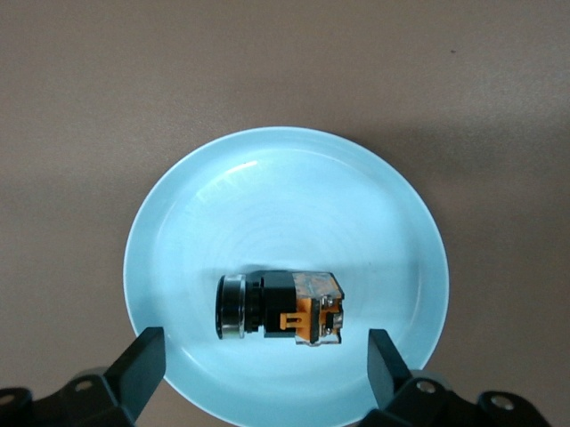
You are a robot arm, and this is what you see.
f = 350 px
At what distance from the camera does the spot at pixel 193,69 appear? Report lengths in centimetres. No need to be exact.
20 centimetres.
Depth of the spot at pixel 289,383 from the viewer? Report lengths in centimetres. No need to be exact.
22 centimetres.
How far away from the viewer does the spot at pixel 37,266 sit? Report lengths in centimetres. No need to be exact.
23 centimetres.
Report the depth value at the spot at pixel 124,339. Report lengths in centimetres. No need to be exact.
23 centimetres.
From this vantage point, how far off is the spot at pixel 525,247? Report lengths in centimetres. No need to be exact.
20 centimetres.
